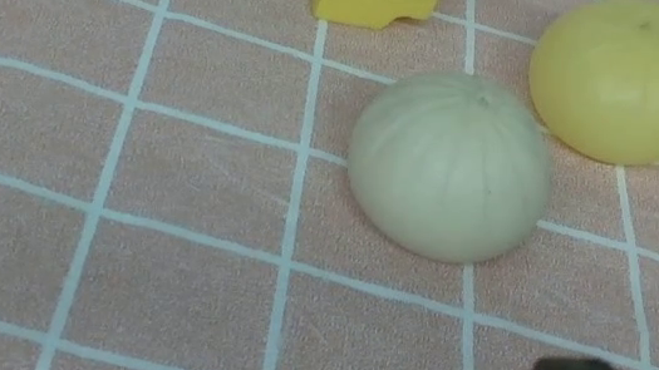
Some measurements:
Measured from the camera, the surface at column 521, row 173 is 28.3 centimeters away.
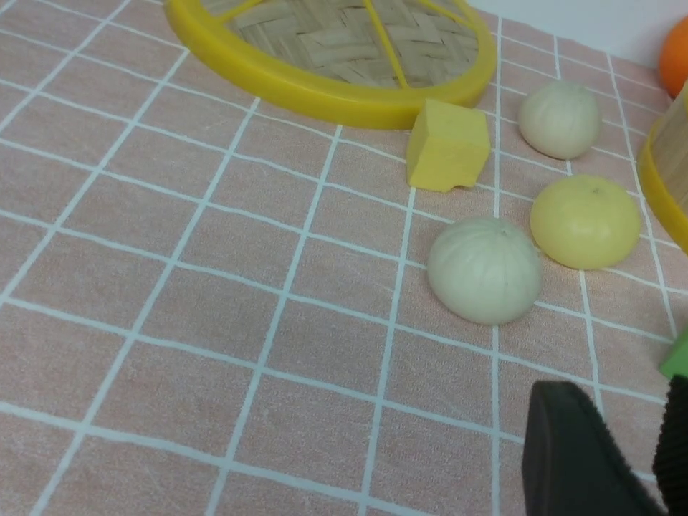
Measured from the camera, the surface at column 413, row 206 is 34.0 centimeters away.
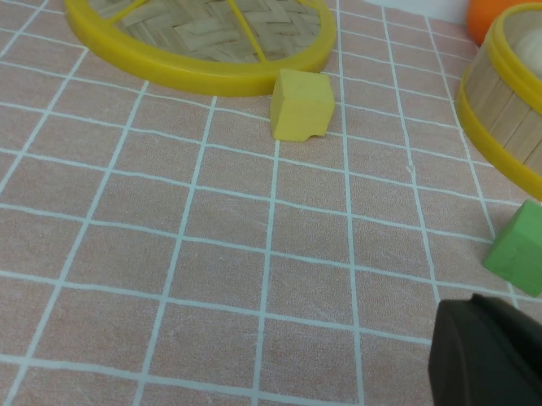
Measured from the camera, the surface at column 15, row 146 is 29.3 centimeters away.
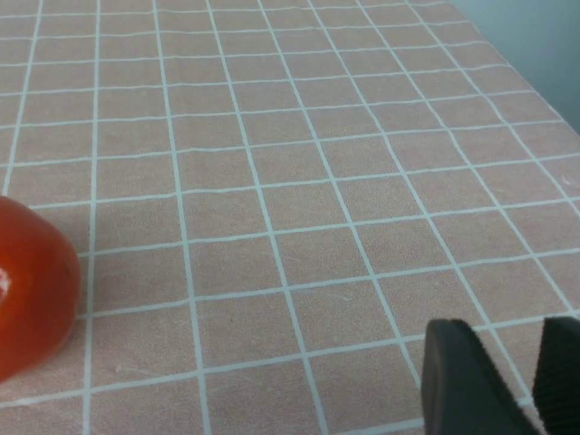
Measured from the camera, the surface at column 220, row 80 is 40.7 centimeters away.
